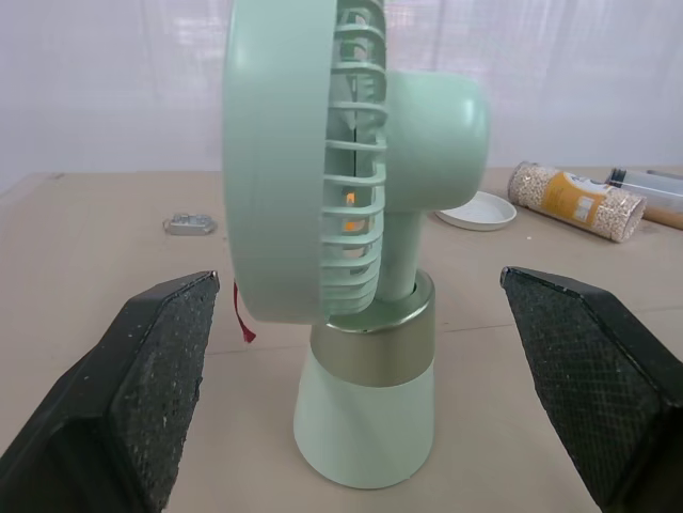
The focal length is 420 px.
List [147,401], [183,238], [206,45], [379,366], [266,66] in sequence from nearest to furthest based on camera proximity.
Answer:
[147,401] < [266,66] < [379,366] < [183,238] < [206,45]

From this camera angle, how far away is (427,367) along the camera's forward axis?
20.2 centimetres

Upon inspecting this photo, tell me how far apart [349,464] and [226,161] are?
0.174 metres

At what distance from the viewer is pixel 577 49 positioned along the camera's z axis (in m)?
0.769

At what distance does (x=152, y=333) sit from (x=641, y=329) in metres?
0.078

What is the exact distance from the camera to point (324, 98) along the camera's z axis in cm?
8.7

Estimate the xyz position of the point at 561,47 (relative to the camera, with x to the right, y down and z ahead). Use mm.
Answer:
(404, -379, 762)

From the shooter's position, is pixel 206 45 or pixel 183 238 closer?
pixel 183 238

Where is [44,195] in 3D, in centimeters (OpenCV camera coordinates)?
(-36.3, -7.2, 50.7)

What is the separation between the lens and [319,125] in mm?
87

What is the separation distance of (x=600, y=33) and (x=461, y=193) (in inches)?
33.01

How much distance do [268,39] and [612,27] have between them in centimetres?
92.6

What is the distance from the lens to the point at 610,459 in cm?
6.5

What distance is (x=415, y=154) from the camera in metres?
0.137

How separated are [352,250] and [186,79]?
2.078 ft

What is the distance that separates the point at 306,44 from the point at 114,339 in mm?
69

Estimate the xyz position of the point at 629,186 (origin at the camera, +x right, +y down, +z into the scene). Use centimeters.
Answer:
(37.6, -8.9, 54.3)

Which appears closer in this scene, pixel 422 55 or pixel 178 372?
pixel 178 372

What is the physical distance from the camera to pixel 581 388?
72 millimetres

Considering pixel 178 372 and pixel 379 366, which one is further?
pixel 379 366

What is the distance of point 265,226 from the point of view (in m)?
0.098

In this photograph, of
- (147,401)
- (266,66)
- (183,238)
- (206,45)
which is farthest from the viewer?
(206,45)

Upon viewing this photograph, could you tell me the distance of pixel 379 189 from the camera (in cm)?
10.8
